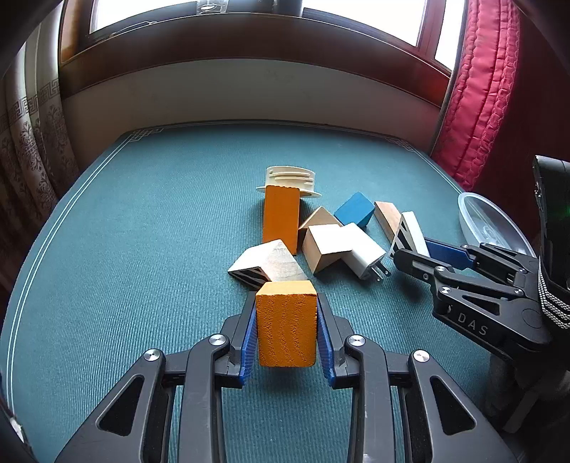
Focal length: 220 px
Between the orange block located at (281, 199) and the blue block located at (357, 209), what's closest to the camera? orange block
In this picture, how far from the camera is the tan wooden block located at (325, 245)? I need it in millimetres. 180
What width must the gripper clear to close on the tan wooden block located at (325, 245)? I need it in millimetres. 39
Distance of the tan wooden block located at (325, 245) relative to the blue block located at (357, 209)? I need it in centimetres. 8.5
